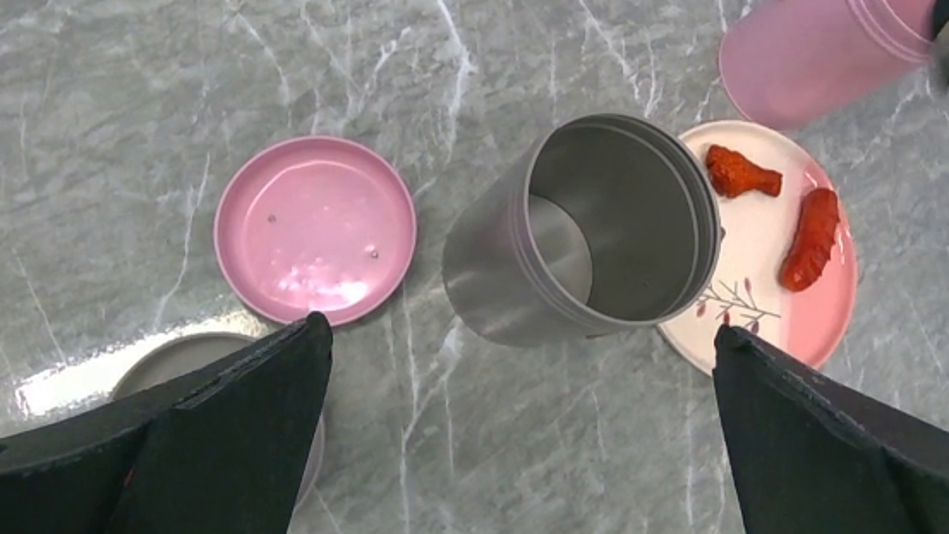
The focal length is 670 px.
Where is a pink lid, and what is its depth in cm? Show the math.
Location: (314, 227)
Edges: (213, 227), (417, 233)
Size in pixels = √((417 − 213)² + (233 − 227)²) = 204 px
Actual size ≈ 11.4 cm
Depth = focal length × actual size ÷ size in pixels = 670 × 11.4 ÷ 204 = 37.4 cm
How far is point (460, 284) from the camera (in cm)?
40.8
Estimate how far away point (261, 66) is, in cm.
41.9
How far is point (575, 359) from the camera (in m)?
0.462
